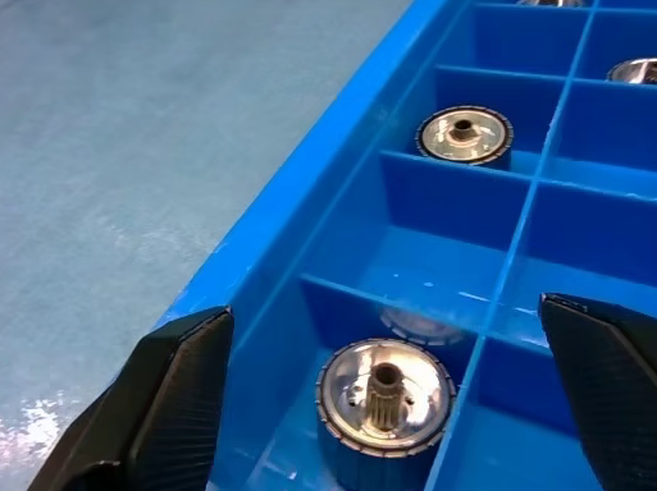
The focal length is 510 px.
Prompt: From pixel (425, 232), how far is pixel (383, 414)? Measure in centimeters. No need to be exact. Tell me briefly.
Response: 9 centimetres or so.

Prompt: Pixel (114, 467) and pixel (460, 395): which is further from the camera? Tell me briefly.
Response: Probably pixel (460, 395).

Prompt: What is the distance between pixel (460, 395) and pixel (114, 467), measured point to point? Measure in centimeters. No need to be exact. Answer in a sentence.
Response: That's roughly 9 centimetres.

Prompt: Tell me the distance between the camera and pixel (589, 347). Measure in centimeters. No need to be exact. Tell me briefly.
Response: 8 centimetres.

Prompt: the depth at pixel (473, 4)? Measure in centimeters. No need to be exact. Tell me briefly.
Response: 24 centimetres or so.

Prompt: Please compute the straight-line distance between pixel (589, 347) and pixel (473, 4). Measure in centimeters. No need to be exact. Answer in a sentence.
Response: The distance is about 20 centimetres.

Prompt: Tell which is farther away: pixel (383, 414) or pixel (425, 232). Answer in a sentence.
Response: Pixel (425, 232) is more distant.

